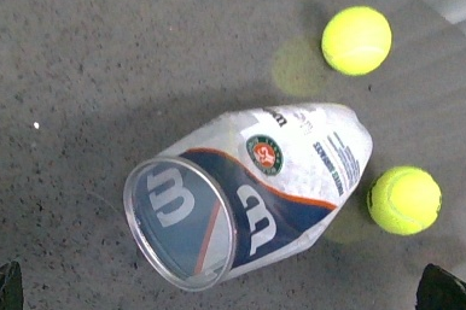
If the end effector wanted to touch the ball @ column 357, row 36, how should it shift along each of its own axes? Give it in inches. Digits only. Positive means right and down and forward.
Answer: [6.8, 1.6, 15.5]
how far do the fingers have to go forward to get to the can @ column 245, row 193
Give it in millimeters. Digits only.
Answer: 136
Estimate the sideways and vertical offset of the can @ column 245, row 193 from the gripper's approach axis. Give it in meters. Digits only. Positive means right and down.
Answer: [0.030, 0.060]
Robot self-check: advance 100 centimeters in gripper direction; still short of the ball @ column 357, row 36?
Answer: Nope.
